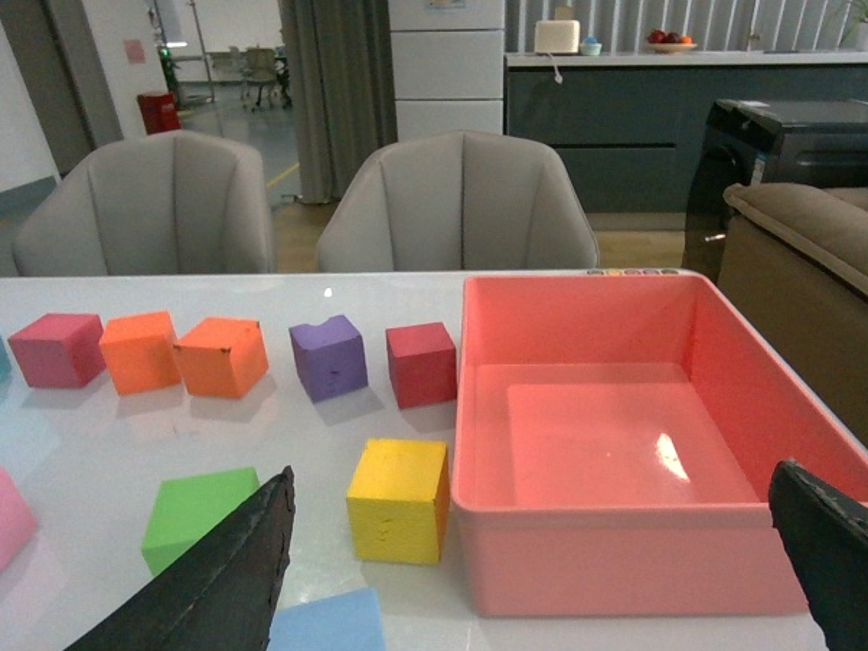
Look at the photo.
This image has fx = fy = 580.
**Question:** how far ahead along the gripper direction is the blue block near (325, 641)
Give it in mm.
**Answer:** 105

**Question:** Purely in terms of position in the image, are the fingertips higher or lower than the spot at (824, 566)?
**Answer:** higher

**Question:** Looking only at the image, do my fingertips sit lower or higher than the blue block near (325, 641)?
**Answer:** higher

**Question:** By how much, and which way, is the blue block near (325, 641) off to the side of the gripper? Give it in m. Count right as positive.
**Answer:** -0.079

